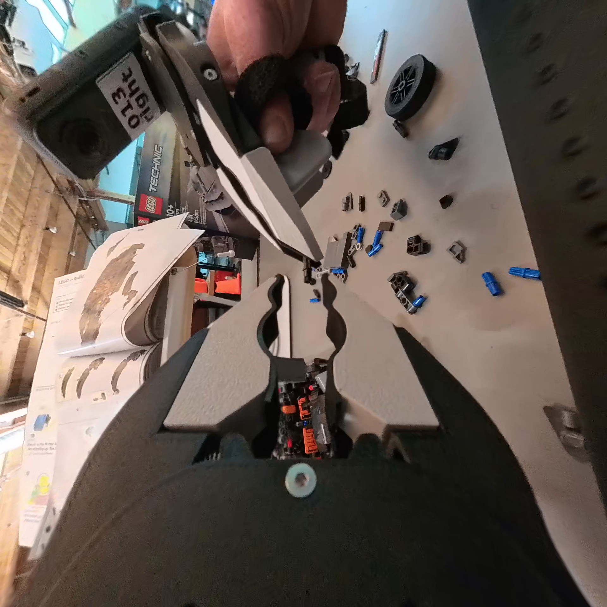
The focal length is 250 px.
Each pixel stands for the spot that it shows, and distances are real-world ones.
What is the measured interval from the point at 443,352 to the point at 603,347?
83 millimetres

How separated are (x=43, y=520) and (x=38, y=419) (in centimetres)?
14.7

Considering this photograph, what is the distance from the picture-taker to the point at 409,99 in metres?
0.210

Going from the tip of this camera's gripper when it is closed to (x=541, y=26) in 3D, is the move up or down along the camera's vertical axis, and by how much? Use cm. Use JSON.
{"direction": "up", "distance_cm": 12.3}

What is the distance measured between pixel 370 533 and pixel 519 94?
0.204 metres

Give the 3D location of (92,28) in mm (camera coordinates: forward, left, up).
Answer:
(4604, 3821, 4970)

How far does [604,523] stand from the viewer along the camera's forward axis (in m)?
0.108

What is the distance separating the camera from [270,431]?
0.277 meters

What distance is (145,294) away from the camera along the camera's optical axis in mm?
334

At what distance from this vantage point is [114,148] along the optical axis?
0.169 meters

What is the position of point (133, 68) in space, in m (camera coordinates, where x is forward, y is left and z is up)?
(0.153, 0.102, 0.141)

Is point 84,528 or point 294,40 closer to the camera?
point 84,528

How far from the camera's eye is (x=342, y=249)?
0.950 ft

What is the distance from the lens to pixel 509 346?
5.71 inches

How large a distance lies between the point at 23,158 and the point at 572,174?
6619 mm

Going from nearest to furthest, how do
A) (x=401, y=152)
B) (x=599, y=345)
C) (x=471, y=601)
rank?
1. (x=471, y=601)
2. (x=599, y=345)
3. (x=401, y=152)

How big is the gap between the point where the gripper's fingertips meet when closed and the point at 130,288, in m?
0.318

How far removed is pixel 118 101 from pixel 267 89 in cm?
10.2

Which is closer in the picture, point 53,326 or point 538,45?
point 538,45

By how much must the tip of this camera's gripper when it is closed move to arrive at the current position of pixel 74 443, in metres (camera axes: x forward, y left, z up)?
(0.216, 0.331, -0.218)

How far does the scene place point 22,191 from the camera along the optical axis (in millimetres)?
4143

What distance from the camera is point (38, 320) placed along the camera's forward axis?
15.254 ft

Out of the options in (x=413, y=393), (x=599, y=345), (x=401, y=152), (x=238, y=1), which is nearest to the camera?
(x=413, y=393)

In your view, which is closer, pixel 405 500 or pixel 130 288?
pixel 405 500

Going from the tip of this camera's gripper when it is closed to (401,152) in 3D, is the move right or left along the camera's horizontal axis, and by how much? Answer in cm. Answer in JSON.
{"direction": "right", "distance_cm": 8.9}

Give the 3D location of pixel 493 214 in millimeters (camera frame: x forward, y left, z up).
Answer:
(158, -118, 55)

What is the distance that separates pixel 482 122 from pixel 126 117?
0.767ft
